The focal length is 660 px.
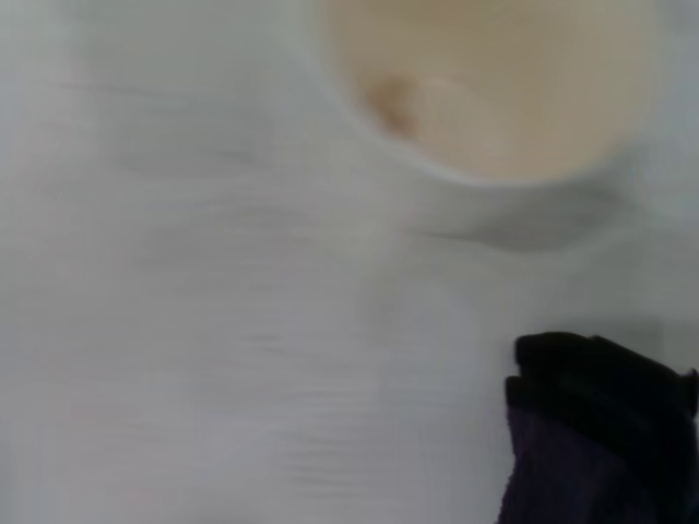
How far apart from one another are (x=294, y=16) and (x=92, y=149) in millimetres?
89

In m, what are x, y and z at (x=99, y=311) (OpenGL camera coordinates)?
(-0.091, -0.017, -0.236)

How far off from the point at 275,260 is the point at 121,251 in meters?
0.06

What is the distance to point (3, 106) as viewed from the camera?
0.24m

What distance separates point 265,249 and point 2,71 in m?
0.12

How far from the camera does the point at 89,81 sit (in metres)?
0.25

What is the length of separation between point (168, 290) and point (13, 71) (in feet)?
0.33

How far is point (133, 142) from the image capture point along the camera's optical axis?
0.24 meters

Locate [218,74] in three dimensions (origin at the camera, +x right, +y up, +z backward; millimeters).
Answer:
(-51, 70, -247)

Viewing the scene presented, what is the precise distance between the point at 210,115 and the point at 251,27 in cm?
3.7

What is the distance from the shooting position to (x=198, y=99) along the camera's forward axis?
246 mm

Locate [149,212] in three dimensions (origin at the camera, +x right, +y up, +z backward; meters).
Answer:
(-0.075, 0.019, -0.241)

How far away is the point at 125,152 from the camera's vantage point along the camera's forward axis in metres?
0.24

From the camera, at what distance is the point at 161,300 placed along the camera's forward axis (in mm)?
237

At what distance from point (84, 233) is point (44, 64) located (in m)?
0.07

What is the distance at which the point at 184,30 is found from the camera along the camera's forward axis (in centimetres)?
24.9

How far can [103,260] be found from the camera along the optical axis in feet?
0.78

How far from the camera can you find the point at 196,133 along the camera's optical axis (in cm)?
24.3
